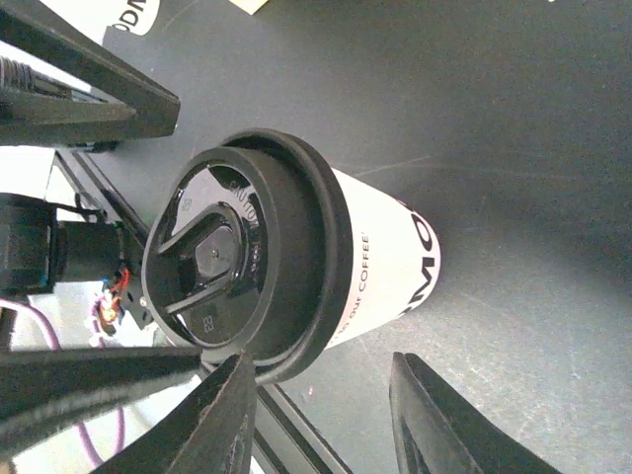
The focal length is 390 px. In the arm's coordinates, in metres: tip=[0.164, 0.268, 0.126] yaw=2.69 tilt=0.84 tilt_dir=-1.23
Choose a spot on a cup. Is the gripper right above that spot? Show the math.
Cup: at (277, 259)
Where the gripper would land: (475, 325)
Gap right in the picture ≈ -0.013 m
Gap up in the picture ≈ 0.028 m
Picture right, in the arm's axes = (cos(yaw), sin(yaw)) = (cos(2.69), sin(2.69)) = (-0.900, 0.436)
Picture up, in the arm's axes = (-sin(yaw), cos(yaw)) = (-0.436, -0.900)
Move = gap right × picture right + gap up × picture up = -0.013 × (-0.900, 0.436) + 0.028 × (-0.436, -0.900) = (-0.001, -0.031) m
Goal = tip + move = (0.164, 0.268) + (-0.001, -0.031) = (0.163, 0.237) m
Length of the move = √((-0.001)² + (-0.031)²) = 0.031 m
Lined up (within 0.02 m)? 0.031 ≥ 0.02, so no
